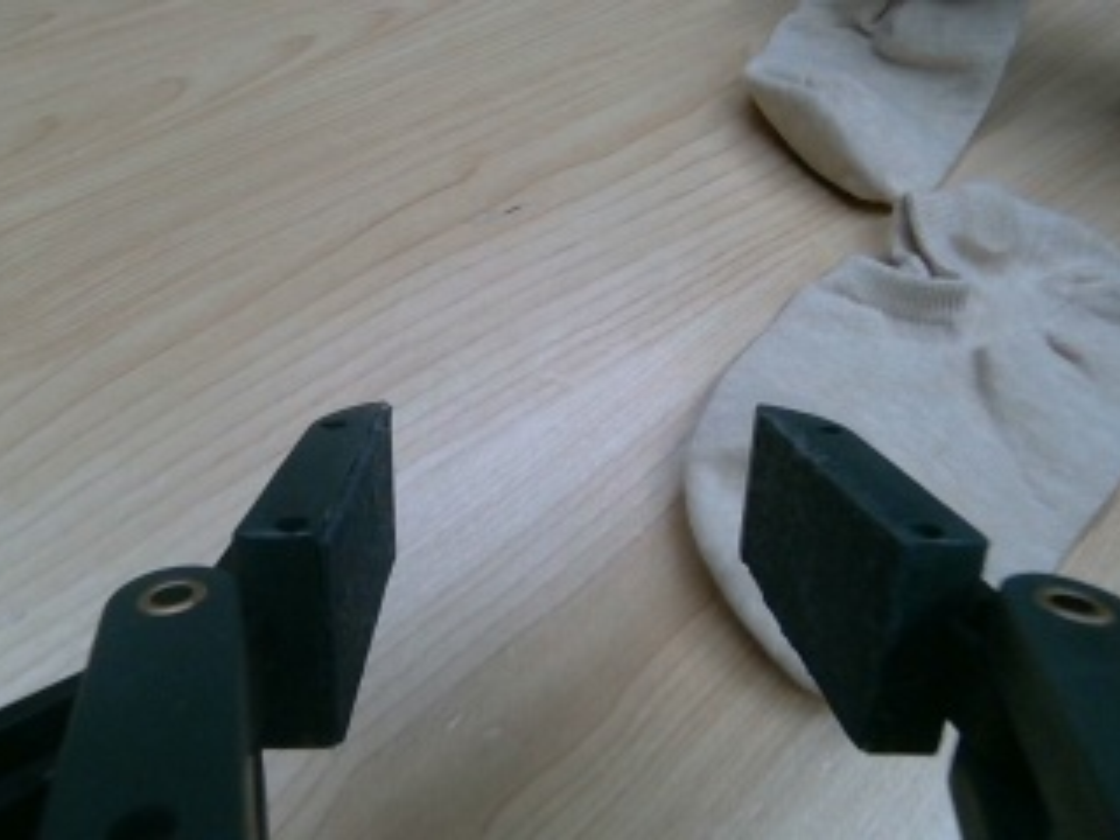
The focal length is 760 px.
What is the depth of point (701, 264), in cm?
21.7
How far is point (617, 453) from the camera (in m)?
0.177
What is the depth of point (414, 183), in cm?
22.9
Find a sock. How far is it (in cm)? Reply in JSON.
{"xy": [974, 344], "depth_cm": 20.7}
